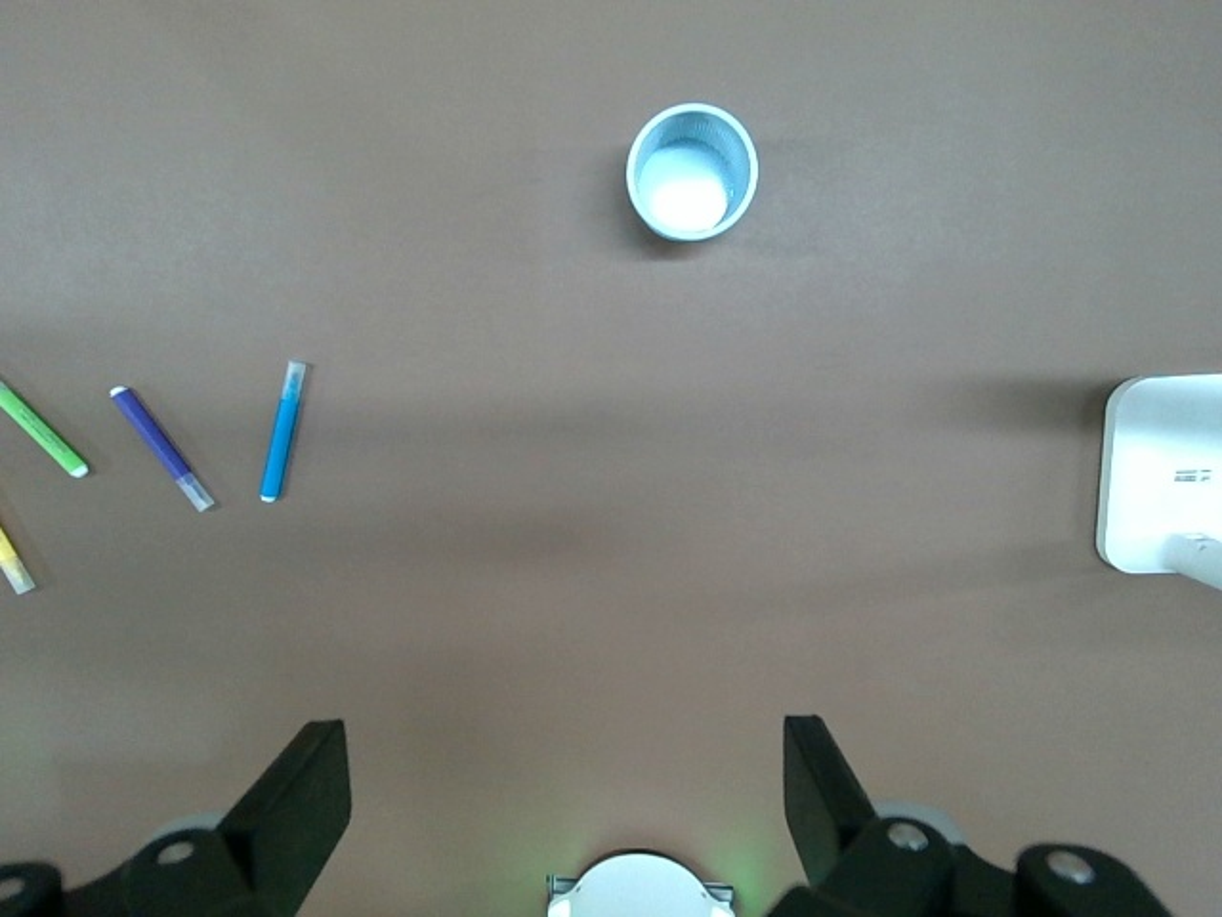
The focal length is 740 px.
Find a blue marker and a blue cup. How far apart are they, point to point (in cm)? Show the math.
Blue marker: at (281, 430), depth ~ 65.6 cm
Blue cup: at (692, 172), depth ~ 59.2 cm
Offset across the image ~ 41.3 cm
Depth offset = 65.6 - 59.2 = 6.4 cm
Straight-line distance = sqrt(offset across the image**2 + depth offset**2) = sqrt(41.3**2 + 6.4**2) = 41.8 cm
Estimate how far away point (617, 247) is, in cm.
61.2
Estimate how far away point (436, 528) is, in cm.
67.6
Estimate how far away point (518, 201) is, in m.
0.61
